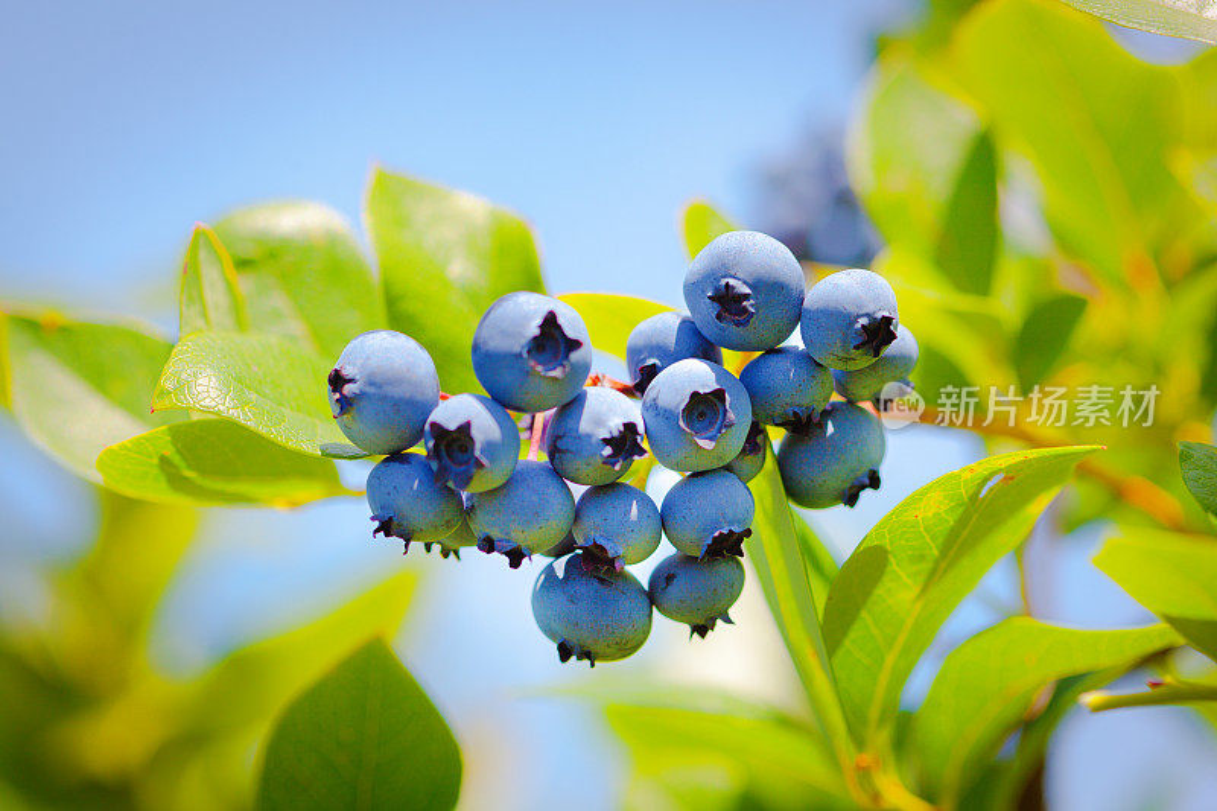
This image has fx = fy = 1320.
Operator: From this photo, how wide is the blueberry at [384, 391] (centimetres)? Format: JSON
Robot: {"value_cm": 1.5}
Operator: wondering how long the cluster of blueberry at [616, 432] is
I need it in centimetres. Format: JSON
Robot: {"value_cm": 6.9}
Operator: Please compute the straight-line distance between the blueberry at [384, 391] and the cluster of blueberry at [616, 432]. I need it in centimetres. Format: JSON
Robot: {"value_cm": 2.8}
